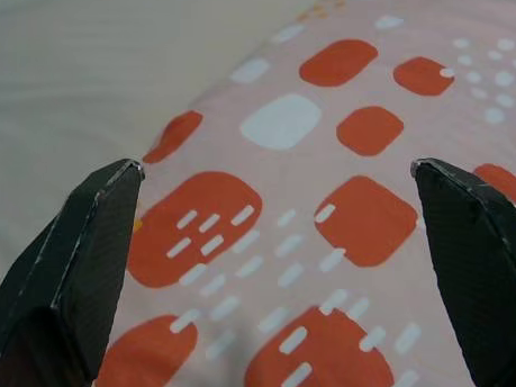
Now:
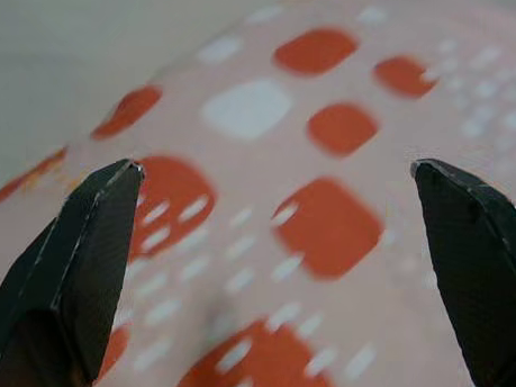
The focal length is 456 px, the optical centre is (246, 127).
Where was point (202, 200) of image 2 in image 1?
[250, 207]
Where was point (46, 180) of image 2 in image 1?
hidden
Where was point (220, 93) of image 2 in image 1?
[255, 111]
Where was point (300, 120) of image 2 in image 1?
[330, 127]
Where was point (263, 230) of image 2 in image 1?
[308, 226]
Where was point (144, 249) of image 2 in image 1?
[203, 255]
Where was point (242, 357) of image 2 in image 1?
[301, 340]
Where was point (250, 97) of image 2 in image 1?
[282, 111]
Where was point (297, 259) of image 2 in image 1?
[341, 250]
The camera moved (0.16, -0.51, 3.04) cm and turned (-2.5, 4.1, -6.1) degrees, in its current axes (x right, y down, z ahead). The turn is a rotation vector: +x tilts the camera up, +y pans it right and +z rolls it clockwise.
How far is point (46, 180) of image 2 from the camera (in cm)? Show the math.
Match in image 1: hidden, so can't triangulate
Depth by eye: about 29.2 cm
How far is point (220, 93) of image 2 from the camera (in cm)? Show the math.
Match in image 1: (255, 111)
Lens distortion: small
Corrected for the turn = (255, 111) rotated by (2.5, -4.1, 6.1) degrees = (225, 90)
Shift in x = 225 - 220 = 5 px, too small to triangulate
Depth by eye: about 31.4 cm
